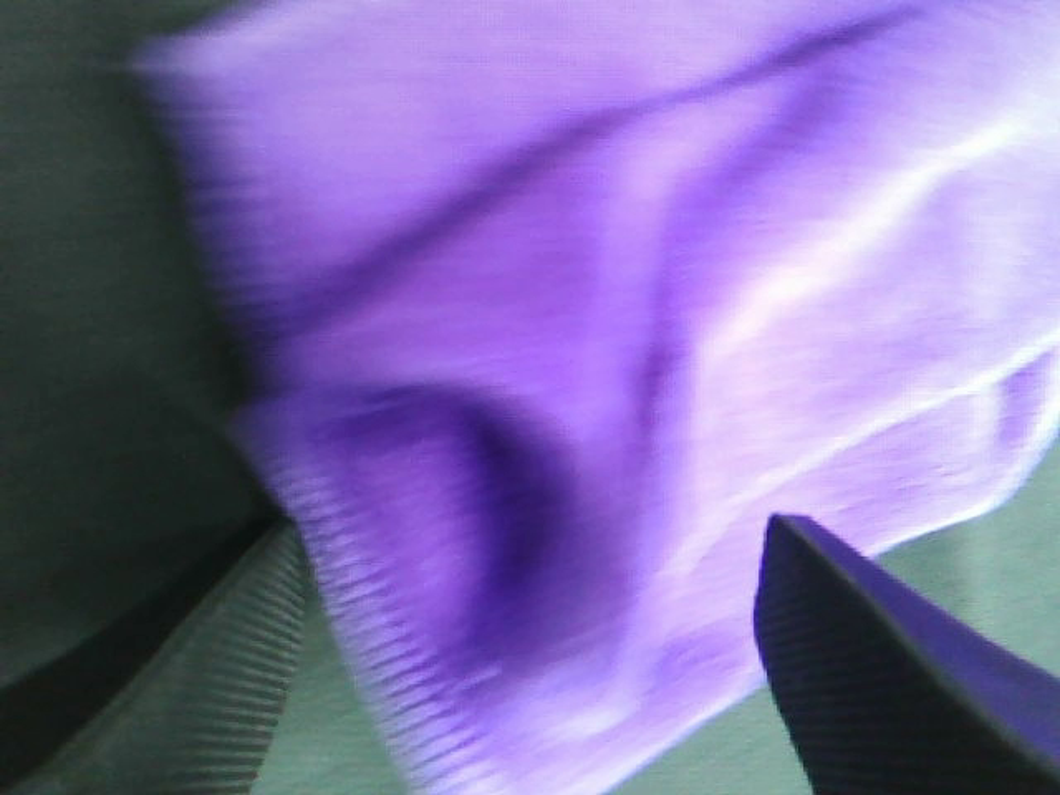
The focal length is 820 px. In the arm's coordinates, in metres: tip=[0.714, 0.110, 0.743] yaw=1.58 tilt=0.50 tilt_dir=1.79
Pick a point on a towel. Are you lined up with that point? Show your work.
Towel: pixel (560, 224)
Spot straight below the gripper: (505, 556)
Gap right in the picture ~ 0.008 m
Gap up in the picture ~ 0.051 m
Picture right, in the arm's axes = (cos(yaw), sin(yaw)) = (cos(1.58), sin(1.58)) = (-0.009, 1.000)
Picture up, in the arm's axes = (-sin(yaw), cos(yaw)) = (-1.000, -0.009)
Move = gap right * picture right + gap up * picture up = 0.008 * (-0.009, 1.000) + 0.051 * (-1.000, -0.009) = (-0.051, 0.008) m
Goal = tip + move = (0.714, 0.110) + (-0.051, 0.008) = (0.663, 0.118) m
Length of the move = sqrt((-0.051)**2 + 0.008**2) = 0.052 m
Lined up (within 0.02 m)? 0.052 >= 0.02, so no
